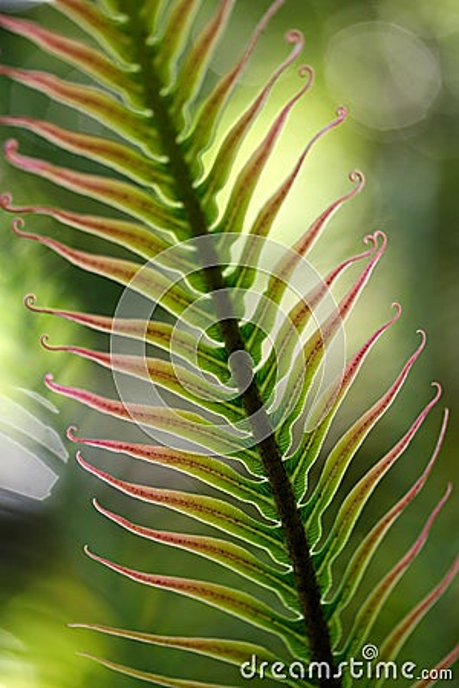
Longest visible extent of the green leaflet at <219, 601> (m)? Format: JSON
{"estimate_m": 0.058}
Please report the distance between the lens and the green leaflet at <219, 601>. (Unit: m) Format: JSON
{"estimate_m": 0.345}
